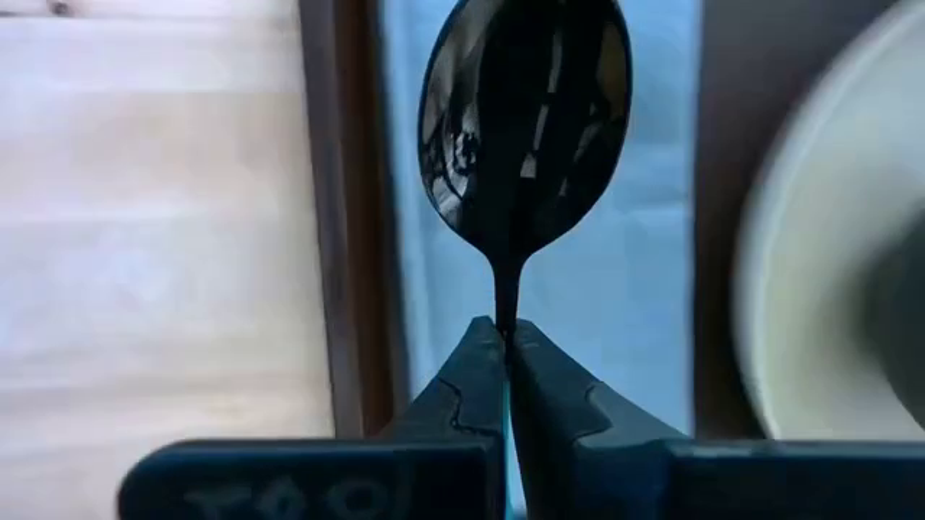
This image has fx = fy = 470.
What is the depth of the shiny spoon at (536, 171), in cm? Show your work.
Real size ≈ 3.7 cm
Endpoints: (421, 171), (612, 171)
Apparent size = 612 − 421 = 191 px
Depth = focal length × real size / apparent size = 470 × 3.7 / 191 = 9.1 cm
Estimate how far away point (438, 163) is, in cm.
9.1
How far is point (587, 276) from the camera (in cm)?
19.0
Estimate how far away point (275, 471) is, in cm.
3.5
